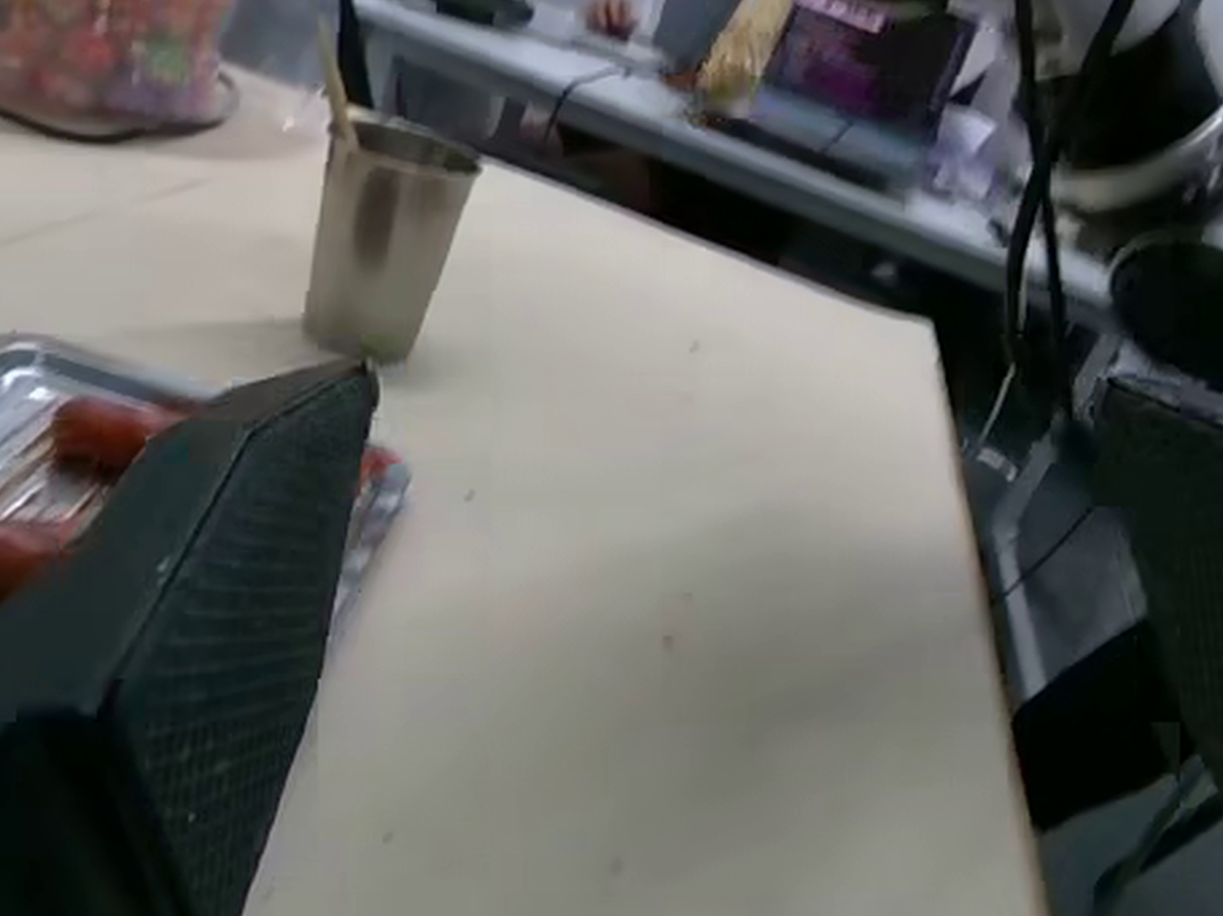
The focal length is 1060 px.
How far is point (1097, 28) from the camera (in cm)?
33.2
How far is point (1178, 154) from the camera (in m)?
0.36
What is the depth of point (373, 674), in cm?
27.5
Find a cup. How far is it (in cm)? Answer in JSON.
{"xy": [397, 192], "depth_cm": 41.3}
